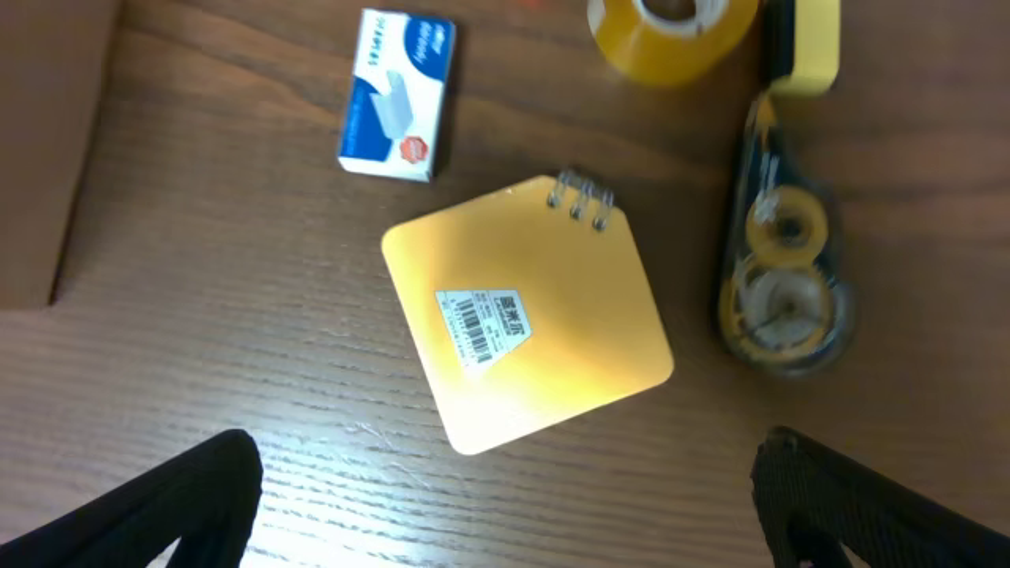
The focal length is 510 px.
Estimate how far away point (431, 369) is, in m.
0.169
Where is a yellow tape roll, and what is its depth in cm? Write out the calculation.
Location: (665, 49)
Endpoints: (597, 42), (739, 42)
Size in the image = 739 − 597 = 142 px
Real size ≈ 4.8 cm
Distance from the camera = focal length × real size / size in the image = 510 × 4.8 / 142 = 17.2 cm
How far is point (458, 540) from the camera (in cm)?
18.0
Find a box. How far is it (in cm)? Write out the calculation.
Location: (404, 40)
Endpoints: (351, 87), (443, 103)
Size in the image = √((443 − 351)² + (103 − 87)²) = 93 px
Real size ≈ 3.1 cm
Distance from the camera = focal length × real size / size in the image = 510 × 3.1 / 93 = 17.0 cm
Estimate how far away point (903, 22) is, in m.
0.195
